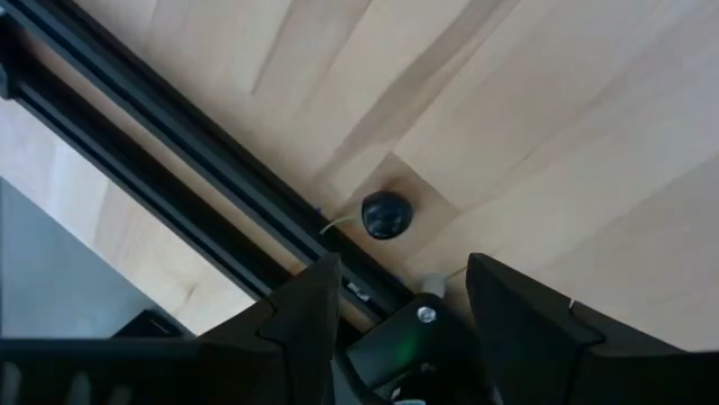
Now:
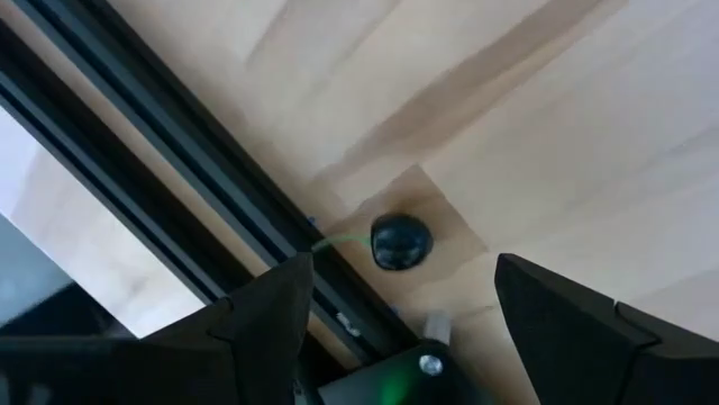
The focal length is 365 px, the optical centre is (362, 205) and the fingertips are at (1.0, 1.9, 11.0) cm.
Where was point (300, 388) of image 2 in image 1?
[332, 354]
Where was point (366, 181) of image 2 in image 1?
[355, 171]
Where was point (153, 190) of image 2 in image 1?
[194, 203]
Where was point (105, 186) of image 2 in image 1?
[158, 204]
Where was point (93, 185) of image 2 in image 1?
[149, 203]
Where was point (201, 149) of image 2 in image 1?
[225, 163]
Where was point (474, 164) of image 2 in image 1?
[435, 144]
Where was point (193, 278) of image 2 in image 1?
[235, 273]
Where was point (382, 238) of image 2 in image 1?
[371, 213]
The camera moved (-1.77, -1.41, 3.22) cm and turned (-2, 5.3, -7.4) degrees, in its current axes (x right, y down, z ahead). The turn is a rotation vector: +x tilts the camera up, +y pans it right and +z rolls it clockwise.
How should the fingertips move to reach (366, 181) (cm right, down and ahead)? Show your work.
In image 1: (355, 171)
Lens distortion: small
Corrected for the turn = (355, 171) rotated by (2, -5.3, 7.4) degrees = (326, 155)
Shift in x = 326 − 366 = -40 px
Pixels from centre = 326 − 362 = -36 px
Depth = (focal length × move right − pixels from centre × move ahead) ÷ shift = (365 × (-1.77) − (-36) × 3.22) ÷ (-40) = (-646.05 − (-115.92)) ÷ (-40) = -530.13 ÷ (-40) = 13.3 cm
Right of the camera = (x − centre x) × depth ÷ focal length = (366 − 362) × 13.3 ÷ 365 = 0.1 cm
Down from the camera = (y − centre y) × depth ÷ focal length = (181 − 205) × 13.3 ÷ 365 = -0.9 cm
Offset = (right, down, depth) − fingertips = (0.1, -0.9, 13.3) − (1.0, 1.9, 11.0) = (-0.9, -2.8, 2.3) cm
If I closed now, would that point be between the fingertips? no
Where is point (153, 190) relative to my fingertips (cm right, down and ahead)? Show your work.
In image 1: (194, 203)
Lens distortion: small
Corrected for the turn = (194, 203) rotated by (2, -5.3, 7.4) degrees = (153, 165)
Shift in y = 165 − 190 = -25 px
Pixels from centre = 165 − 205 = -40 px
Depth = (focal length × move down − pixels from centre × move ahead) ÷ shift = (365 × (-1.41) − (-40) × 3.22) ÷ (-25) = (-514.65 − (-128.8)) ÷ (-25) = -385.85 ÷ (-25) = 15.4 cm
Right of the camera = (x − centre x) × depth ÷ focal length = (153 − 362) × 15.4 ÷ 365 = -8.8 cm
Down from the camera = (y − centre y) × depth ÷ focal length = (190 − 205) × 15.4 ÷ 365 = -0.6 cm
Offset = (right, down, depth) − fingertips = (-8.8, -0.6, 15.4) − (1.0, 1.9, 11.0) = (-9.8, -2.5, 4.4) cm
If I closed now, would that point be between the fingertips? no
